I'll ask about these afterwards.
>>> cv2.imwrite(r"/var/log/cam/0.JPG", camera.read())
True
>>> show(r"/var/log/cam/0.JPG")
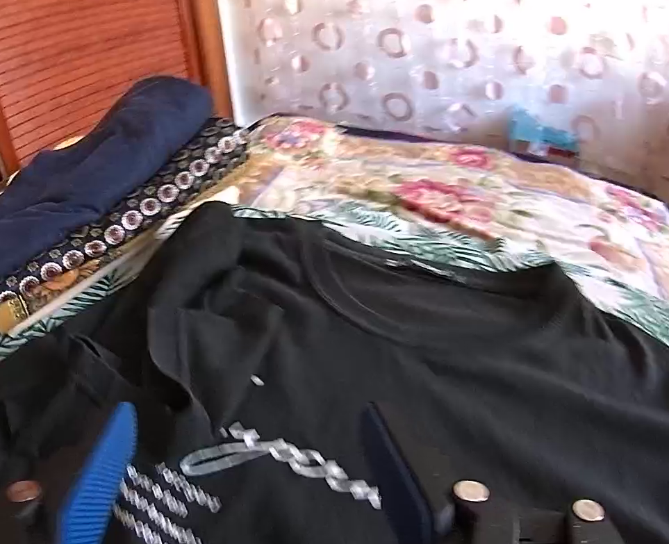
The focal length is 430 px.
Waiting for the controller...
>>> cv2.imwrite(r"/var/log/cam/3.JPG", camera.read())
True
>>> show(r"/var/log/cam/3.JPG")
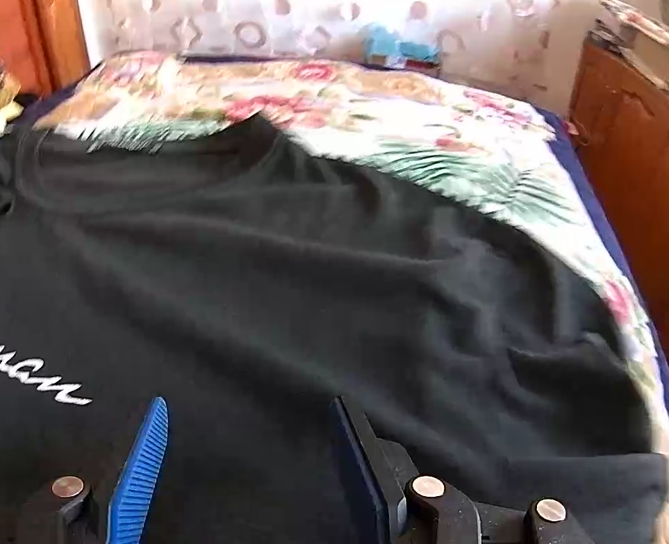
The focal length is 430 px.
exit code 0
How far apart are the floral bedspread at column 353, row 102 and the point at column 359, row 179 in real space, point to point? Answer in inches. Approximately 34.7 inches.
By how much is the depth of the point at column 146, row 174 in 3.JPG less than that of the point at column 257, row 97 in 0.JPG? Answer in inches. 72.4 inches.
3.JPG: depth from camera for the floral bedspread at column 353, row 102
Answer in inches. Approximately 41.3 inches.
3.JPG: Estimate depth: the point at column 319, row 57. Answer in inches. Approximately 69.4 inches.
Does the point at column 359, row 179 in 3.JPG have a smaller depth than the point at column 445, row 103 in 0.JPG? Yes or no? Yes.
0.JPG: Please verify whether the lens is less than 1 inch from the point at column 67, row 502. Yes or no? No.
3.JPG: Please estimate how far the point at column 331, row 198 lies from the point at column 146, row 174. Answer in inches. Approximately 5.0 inches.
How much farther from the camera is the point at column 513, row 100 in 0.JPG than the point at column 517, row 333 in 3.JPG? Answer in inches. 58.1 inches.
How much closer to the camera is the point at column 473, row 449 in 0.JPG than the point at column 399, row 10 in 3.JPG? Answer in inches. 53.8 inches.
